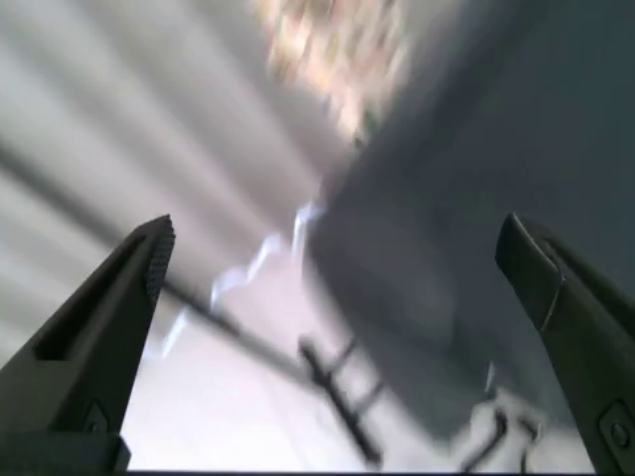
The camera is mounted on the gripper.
Estimate how far from the lens point 302,214 is. Answer in centimetres.
Answer: Roughly 156 cm from the viewpoint.
Depth reading at point 181,381 (centimetres)?
Answer: The depth is 142 cm.
Depth reading at point 5,304 (centimetres)?
Answer: Maybe 120 cm.
Can you measure point 261,160 to point 5,304 (centimetres)?
Answer: 87 cm
